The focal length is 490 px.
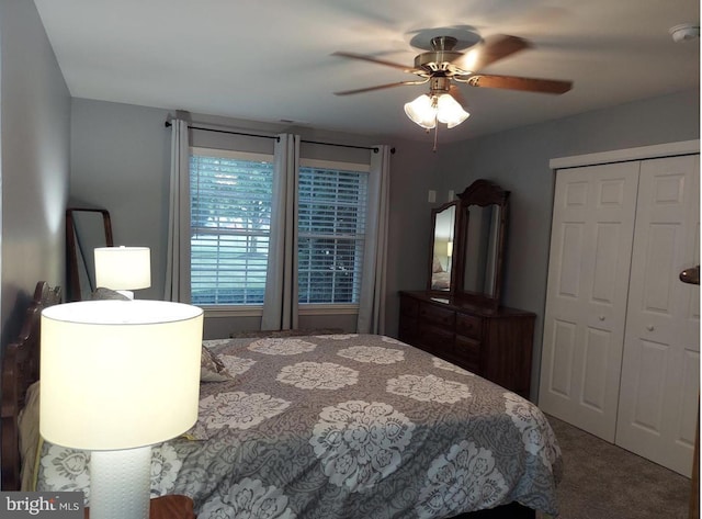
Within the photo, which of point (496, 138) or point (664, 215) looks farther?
point (496, 138)

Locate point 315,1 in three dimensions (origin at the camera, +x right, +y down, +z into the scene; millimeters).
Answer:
(-146, -1055, 2016)

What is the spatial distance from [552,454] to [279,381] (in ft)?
4.23

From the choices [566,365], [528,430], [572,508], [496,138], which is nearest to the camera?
[528,430]

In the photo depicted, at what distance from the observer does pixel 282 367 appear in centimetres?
263

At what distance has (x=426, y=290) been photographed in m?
5.09

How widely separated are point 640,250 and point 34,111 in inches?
138

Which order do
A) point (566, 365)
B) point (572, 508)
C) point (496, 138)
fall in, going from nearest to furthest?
point (572, 508) < point (566, 365) < point (496, 138)

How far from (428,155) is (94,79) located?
3124mm

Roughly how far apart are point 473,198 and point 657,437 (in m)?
2.34

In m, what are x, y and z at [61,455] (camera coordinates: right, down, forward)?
(-0.98, 0.67, 1.68)

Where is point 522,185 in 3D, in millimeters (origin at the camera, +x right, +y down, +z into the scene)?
(1460, -625, 4188)

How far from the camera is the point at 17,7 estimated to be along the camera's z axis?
175 cm

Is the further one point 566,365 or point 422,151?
point 422,151

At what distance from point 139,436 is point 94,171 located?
3.56 metres

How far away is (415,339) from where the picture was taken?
478 cm

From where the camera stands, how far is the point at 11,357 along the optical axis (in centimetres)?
148

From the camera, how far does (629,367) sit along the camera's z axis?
10.9ft

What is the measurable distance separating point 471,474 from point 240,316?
2.94 metres

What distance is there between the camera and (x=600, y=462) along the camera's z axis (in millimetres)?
3107

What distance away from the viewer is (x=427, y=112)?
235cm

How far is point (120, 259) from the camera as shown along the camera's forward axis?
115 inches

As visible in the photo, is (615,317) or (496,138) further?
(496,138)
